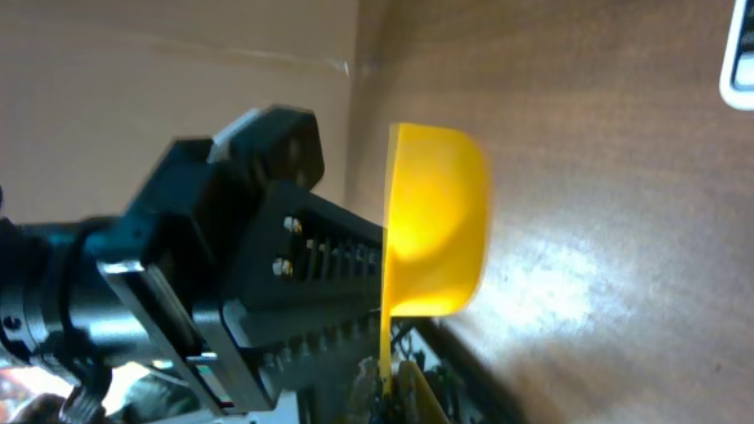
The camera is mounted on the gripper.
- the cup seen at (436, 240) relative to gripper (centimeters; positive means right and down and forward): (1.1, -2.4, 2.2)
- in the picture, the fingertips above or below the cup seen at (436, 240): below
